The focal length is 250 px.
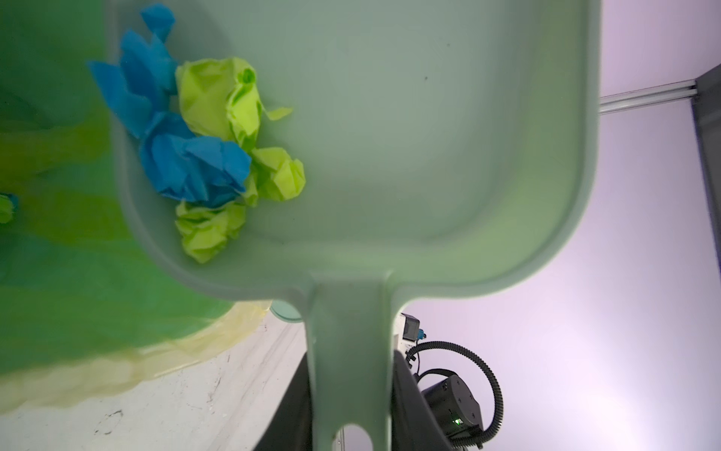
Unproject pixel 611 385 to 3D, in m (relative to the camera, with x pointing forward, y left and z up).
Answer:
(0.612, -0.621, -0.370)

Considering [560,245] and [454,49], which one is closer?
[560,245]

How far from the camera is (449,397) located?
13.63 inches

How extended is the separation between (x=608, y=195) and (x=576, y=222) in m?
0.804

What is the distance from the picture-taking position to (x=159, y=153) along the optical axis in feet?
0.279

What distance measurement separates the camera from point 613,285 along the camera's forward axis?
620mm

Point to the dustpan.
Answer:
[429, 136]

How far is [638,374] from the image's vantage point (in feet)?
1.950

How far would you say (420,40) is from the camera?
0.092m

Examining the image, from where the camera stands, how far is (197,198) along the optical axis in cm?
9.1

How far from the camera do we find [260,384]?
504 mm

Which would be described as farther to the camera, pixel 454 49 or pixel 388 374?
pixel 454 49

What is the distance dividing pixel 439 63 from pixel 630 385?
90.2 cm

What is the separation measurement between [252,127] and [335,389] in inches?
3.46

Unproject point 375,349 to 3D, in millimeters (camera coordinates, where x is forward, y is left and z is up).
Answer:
(72, -6, -34)

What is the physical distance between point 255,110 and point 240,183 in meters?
0.026

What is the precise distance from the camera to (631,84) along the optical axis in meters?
0.595

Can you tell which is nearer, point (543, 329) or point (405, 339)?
point (405, 339)
